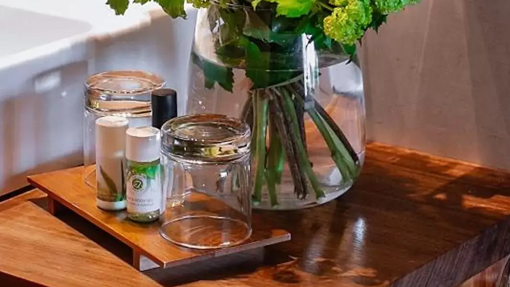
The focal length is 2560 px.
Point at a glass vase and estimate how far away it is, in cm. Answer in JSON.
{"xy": [281, 105], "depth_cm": 199.7}
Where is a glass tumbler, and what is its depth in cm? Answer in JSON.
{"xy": [206, 181], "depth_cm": 192.0}
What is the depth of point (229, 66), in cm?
200.8
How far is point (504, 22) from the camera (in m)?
2.065
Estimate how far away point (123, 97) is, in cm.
203.7
